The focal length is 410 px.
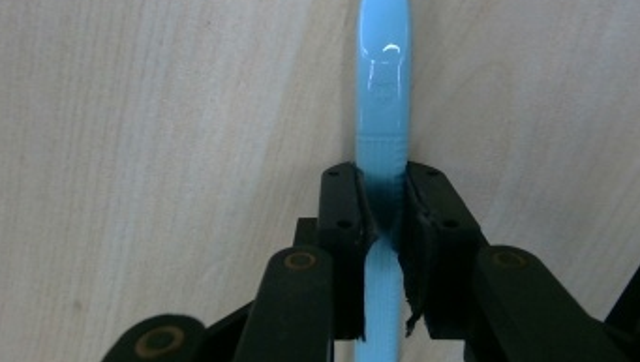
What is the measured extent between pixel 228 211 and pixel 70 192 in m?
0.043

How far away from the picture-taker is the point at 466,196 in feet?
0.356

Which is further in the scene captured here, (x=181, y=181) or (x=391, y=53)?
(x=181, y=181)

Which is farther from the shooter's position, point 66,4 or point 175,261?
point 175,261

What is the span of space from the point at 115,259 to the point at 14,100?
0.050m

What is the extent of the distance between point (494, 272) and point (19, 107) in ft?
0.392

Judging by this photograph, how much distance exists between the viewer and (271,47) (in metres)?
0.100

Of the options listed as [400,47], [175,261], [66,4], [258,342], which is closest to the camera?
[258,342]

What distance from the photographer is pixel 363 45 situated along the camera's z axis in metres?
0.078

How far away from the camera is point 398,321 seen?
96 millimetres

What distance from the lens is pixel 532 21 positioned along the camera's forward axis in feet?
0.306

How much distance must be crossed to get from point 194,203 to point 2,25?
6.2 centimetres

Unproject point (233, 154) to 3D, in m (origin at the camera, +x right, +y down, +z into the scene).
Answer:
(-0.023, -0.007, 0.110)

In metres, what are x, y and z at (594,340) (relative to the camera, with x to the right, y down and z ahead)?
(0.035, 0.020, 0.050)

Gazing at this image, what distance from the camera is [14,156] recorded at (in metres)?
0.114

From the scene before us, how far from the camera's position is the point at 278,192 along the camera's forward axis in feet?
0.368

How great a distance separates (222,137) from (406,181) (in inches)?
1.99

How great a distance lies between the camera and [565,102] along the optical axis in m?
0.099

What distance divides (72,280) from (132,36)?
0.244 ft

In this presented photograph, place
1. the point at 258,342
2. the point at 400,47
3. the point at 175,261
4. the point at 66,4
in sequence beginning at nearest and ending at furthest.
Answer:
the point at 258,342 < the point at 400,47 < the point at 66,4 < the point at 175,261

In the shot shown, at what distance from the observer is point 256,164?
4.33 inches

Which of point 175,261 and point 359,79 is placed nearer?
point 359,79

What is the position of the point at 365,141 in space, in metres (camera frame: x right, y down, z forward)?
(0.010, -0.008, 0.085)
